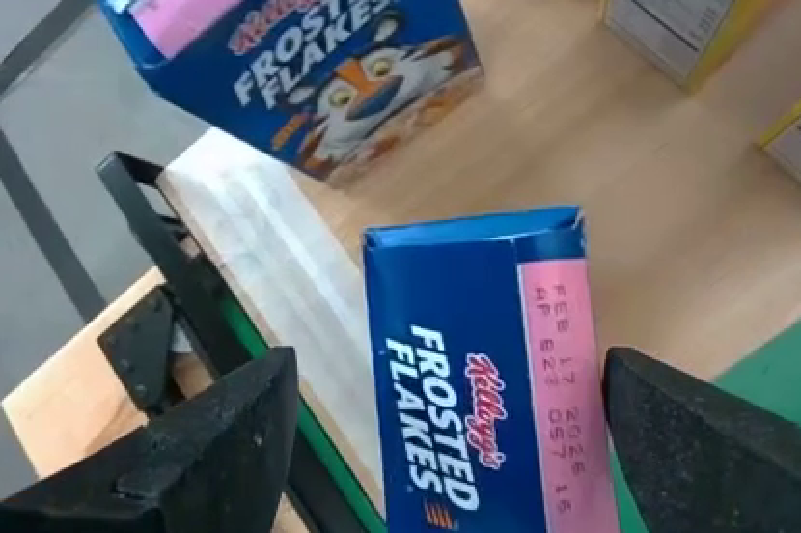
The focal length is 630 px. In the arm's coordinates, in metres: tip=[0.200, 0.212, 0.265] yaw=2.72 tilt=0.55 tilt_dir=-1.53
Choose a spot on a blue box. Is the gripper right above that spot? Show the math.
Blue box: pixel (491, 396)
Going straight down, the gripper lands at: (453, 373)
Offset right in the image ≈ 0.006 m
Offset up in the image ≈ -0.004 m
Image right, in the arm's axes = (cos(yaw), sin(yaw)) = (cos(2.72), sin(2.72)) = (-0.912, 0.409)
Image up, in the arm's axes = (-sin(yaw), cos(yaw)) = (-0.409, -0.912)
Move = offset right × image right + offset up × image up = 0.006 × (-0.912, 0.409) + (-0.004) × (-0.409, -0.912) = (-0.004, 0.006) m
Target = tip + move = (0.200, 0.212) + (-0.004, 0.006) = (0.196, 0.218) m
Distance to move = √((-0.004)² + 0.006²) = 0.007 m
Lined up (within 0.02 m)? 0.007 < 0.02, so yes
